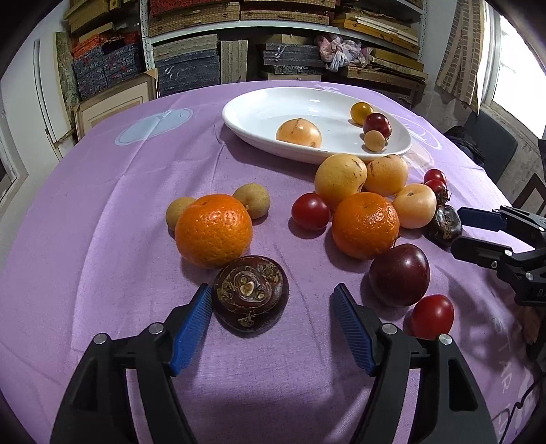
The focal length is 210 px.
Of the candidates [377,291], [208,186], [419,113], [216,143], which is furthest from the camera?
[419,113]

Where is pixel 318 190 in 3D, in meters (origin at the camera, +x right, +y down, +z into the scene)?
(0.034, -0.032, 0.154)

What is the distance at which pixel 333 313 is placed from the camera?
117mm

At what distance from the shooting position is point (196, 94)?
452 millimetres

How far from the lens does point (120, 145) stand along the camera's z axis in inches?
10.72

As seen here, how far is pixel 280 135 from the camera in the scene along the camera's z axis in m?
0.188

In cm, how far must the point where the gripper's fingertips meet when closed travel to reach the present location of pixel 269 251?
2.6

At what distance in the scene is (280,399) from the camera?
8.6cm

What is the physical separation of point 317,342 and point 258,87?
1.899 ft

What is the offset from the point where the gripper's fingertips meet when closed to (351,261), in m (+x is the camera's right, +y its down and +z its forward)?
(0.055, -0.014, 0.010)

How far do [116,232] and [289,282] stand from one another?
15.9 centimetres

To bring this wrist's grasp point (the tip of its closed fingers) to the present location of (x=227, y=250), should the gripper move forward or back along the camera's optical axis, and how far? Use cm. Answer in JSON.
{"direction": "back", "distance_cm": 1.8}

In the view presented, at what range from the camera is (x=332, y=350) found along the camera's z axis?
0.103 meters

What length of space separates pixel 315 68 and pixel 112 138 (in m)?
1.278

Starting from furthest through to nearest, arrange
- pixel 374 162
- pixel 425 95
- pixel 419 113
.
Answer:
pixel 419 113
pixel 425 95
pixel 374 162

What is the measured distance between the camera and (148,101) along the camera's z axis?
468 mm

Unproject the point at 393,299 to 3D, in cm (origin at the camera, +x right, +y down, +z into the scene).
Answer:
(6.8, 3.8, 10.1)

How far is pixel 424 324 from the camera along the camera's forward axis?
91 millimetres

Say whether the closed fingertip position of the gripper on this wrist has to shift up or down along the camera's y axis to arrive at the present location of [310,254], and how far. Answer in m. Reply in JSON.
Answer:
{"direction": "up", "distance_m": 0.019}

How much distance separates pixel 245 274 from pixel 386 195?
141 mm

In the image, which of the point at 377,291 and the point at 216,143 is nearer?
the point at 377,291

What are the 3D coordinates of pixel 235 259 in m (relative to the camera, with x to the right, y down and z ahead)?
(-0.021, 0.015, 0.116)

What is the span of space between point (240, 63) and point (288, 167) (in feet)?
4.162

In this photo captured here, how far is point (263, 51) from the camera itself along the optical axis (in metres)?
0.916

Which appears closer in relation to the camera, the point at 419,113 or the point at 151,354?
the point at 151,354

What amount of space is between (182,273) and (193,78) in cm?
136.3

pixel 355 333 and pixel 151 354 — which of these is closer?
pixel 151 354
